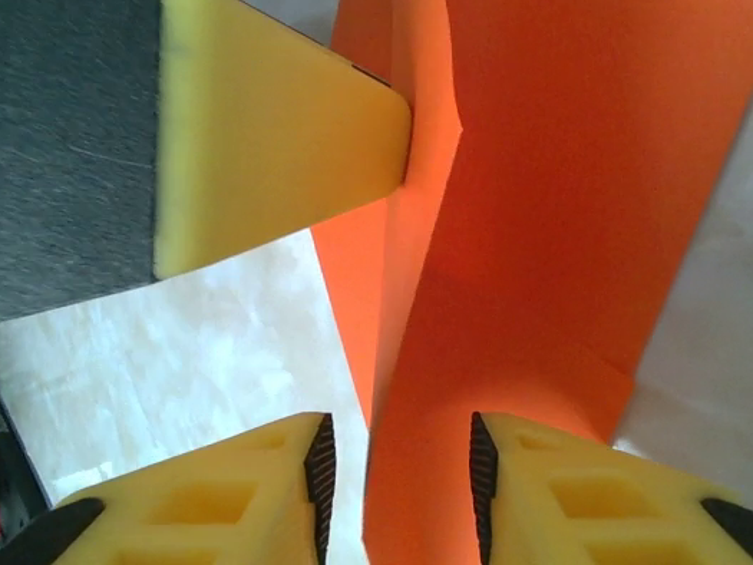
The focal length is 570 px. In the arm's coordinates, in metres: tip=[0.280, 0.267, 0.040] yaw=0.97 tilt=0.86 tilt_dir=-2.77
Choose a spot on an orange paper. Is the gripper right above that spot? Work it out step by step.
Orange paper: at (593, 20)
Spot straight below the gripper: (478, 409)
Offset right in the picture: about 0.022 m
Offset up in the picture: about 0.071 m
Picture right, in the arm's axes = (cos(yaw), sin(yaw)) = (cos(0.97), sin(0.97)) = (0.565, 0.825)
Picture up, in the arm's axes = (-sin(yaw), cos(yaw)) = (-0.825, 0.565)
Move = offset right * picture right + offset up * picture up = 0.022 * (0.565, 0.825) + 0.071 * (-0.825, 0.565) = (-0.046, 0.058) m
Target = tip + move = (0.280, 0.267) + (-0.046, 0.058) = (0.234, 0.325) m
Length of the move = sqrt((-0.046)^2 + 0.058^2) = 0.074 m
Lined up (within 0.02 m)? 0.074 >= 0.02, so no
